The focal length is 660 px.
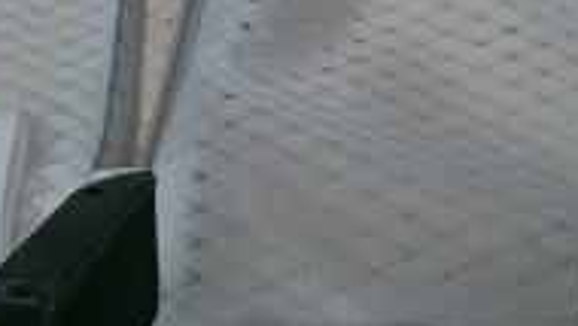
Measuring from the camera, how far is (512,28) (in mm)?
147

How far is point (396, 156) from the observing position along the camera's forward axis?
0.443ft

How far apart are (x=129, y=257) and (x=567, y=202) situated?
0.286 ft

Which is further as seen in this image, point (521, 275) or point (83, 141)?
point (83, 141)

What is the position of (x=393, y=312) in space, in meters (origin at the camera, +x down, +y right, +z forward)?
(0.027, 0.019, 0.121)

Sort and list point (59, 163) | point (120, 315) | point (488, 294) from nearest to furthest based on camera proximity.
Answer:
point (120, 315)
point (488, 294)
point (59, 163)

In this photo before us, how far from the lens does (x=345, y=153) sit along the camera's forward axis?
0.136 metres

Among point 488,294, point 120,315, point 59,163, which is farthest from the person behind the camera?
point 59,163

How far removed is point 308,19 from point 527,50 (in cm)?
4.9

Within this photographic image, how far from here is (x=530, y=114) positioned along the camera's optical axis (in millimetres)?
138

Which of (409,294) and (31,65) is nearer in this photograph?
(409,294)

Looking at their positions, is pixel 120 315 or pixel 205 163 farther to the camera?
pixel 205 163

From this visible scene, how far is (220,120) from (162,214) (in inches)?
0.92

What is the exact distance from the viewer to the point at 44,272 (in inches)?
2.64

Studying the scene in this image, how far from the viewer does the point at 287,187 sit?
134 mm

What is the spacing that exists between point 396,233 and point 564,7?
0.067m

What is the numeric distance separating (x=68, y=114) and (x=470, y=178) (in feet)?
0.291

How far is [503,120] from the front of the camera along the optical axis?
0.138 meters

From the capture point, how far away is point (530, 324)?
0.118m

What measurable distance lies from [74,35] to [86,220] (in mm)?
94

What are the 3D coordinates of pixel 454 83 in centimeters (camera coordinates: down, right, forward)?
(-1.7, 3.6, 14.3)

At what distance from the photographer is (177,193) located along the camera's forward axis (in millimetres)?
136

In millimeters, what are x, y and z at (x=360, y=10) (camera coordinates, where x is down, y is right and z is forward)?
(-35, 17, 154)
